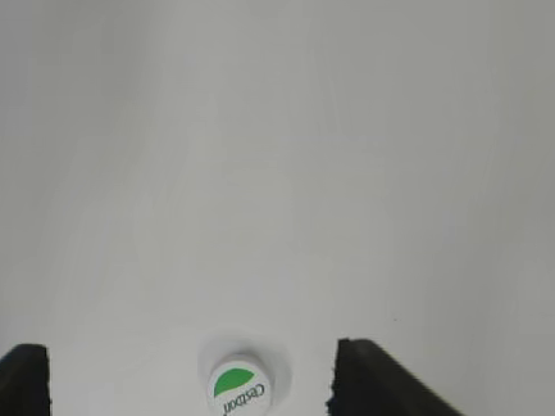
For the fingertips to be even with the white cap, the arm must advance 14.1 cm.
